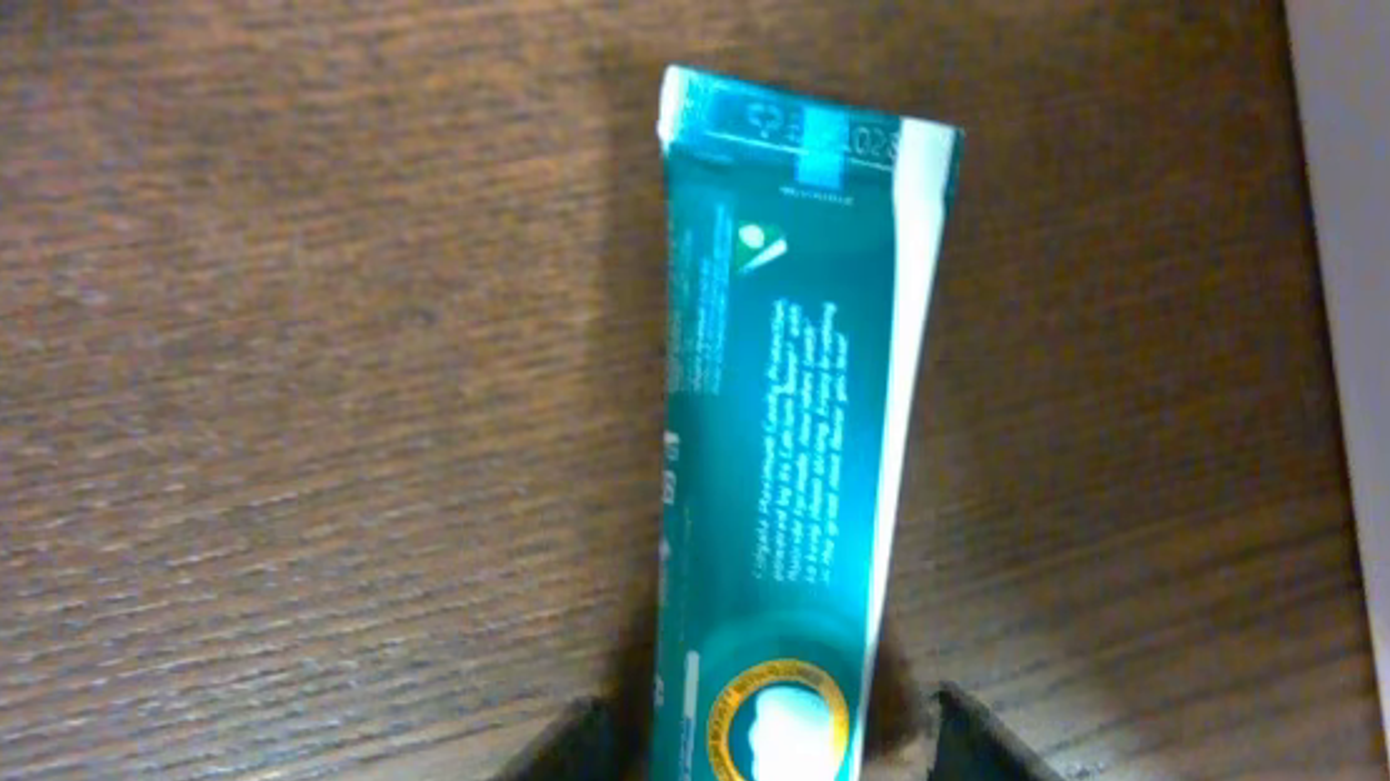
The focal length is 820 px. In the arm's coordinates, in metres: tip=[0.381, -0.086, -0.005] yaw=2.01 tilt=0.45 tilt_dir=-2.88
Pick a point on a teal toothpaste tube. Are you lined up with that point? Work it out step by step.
Teal toothpaste tube: at (810, 178)
Where the gripper would land: (771, 740)
Offset right in the image: about 0.004 m
Offset up in the image: about 0.065 m
Image right, in the arm's axes = (cos(yaw), sin(yaw)) = (cos(2.01), sin(2.01)) = (-0.425, 0.905)
Image up, in the arm's axes = (-sin(yaw), cos(yaw)) = (-0.905, -0.425)
Move = offset right * image right + offset up * image up = 0.004 * (-0.425, 0.905) + 0.065 * (-0.905, -0.425) = (-0.061, -0.024) m
Goal = tip + move = (0.381, -0.086) + (-0.061, -0.024) = (0.320, -0.110) m
Distance to move = sqrt((-0.061)^2 + (-0.024)^2) = 0.066 m
Lined up (within 0.02 m)? 0.066 >= 0.02, so no
